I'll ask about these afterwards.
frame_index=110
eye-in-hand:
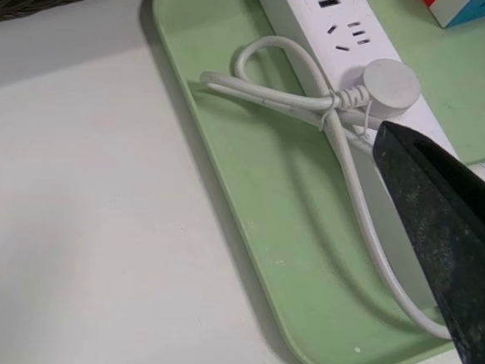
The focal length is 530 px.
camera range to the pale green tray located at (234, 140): 32.4 centimetres
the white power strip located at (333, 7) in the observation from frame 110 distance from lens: 33.4 centimetres
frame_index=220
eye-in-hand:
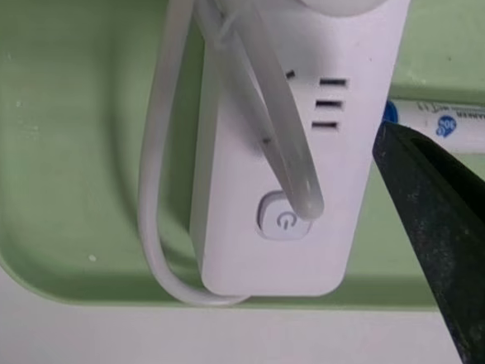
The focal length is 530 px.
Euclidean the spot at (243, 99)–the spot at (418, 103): 7.0 centimetres
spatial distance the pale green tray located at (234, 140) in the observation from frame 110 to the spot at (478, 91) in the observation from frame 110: 16.3 centimetres
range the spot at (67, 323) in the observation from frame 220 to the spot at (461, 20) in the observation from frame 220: 18.3 centimetres
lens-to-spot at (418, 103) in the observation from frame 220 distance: 18.7 centimetres
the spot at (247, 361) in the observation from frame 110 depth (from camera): 28.4 centimetres
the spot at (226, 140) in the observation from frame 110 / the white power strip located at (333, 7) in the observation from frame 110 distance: 10.4 centimetres
